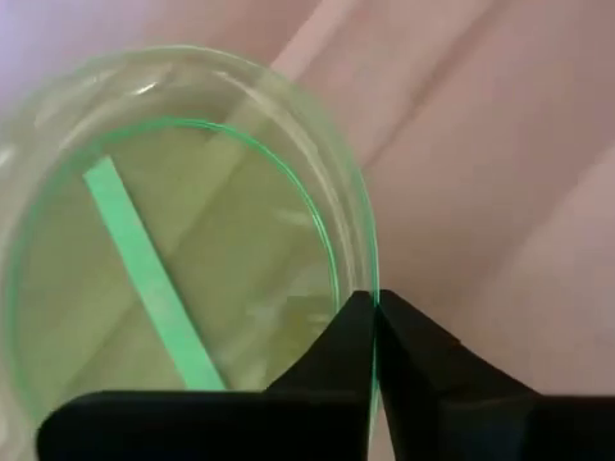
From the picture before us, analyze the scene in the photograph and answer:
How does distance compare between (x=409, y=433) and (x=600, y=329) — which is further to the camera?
(x=600, y=329)

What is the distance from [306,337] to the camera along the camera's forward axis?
0.127 metres

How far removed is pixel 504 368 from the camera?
112 mm

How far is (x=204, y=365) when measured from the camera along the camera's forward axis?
5.31 inches

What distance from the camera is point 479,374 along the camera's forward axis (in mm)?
61

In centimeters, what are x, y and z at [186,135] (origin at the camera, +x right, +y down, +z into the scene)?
(-4.1, -3.3, 14.4)

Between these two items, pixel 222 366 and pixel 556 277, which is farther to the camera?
pixel 222 366

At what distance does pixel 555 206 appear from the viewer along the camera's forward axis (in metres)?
0.112

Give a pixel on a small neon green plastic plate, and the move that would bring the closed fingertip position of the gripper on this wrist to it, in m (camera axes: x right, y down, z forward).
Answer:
(163,258), offset (-0.065, -0.011, 0.034)

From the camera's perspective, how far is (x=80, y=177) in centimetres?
15.4

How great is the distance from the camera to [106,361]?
5.69 inches

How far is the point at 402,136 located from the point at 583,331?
0.245 ft

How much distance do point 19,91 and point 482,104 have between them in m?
0.170

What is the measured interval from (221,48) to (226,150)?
3.6 centimetres

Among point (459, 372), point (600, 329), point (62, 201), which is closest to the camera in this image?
point (459, 372)

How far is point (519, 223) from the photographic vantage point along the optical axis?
0.375 ft

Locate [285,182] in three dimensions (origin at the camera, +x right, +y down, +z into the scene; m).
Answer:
(-0.007, -0.015, 0.134)

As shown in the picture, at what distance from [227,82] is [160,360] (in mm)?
95
